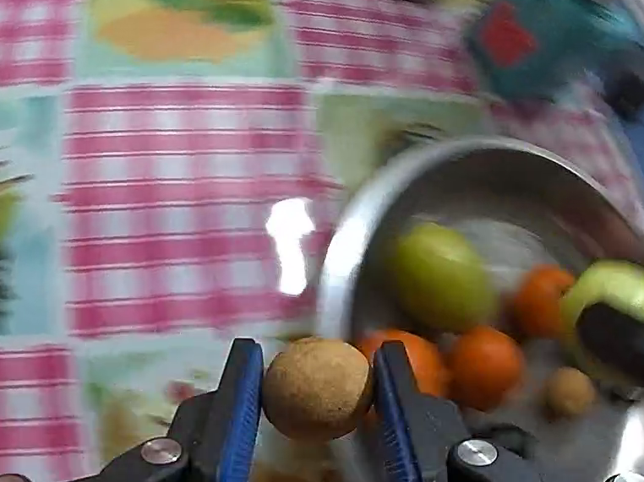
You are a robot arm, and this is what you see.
If the left and right halves of the photo were swapped, would the part of the steel bowl at 521,203 end up in the right half? no
Ignoring the half of the frame that the green fruit at 436,272 is missing from, which half remains to look at, right or left? right
Splitting the image down the middle, would the right piece hold more or less of the green fruit at 436,272 than the left piece? more
